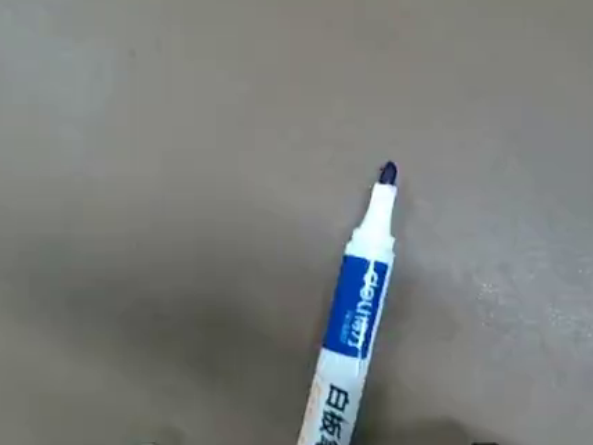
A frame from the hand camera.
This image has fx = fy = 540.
Camera distance of the spot at (x=277, y=330)? I need it in centimetres. Digits only. 16.7
Let me know whether the spot at (x=456, y=291) is farther from the camera than 30 centimeters. No
What's the camera depth reading for the spot at (x=360, y=13)? I need it in centimetres. Digits only. 17.4
what depth is the spot at (x=202, y=64) at
I need it in centimetres. Digits only. 18.1
Estimate how far from the lens the spot at (x=259, y=75) is. I need it in centimetres. Digits only. 17.7
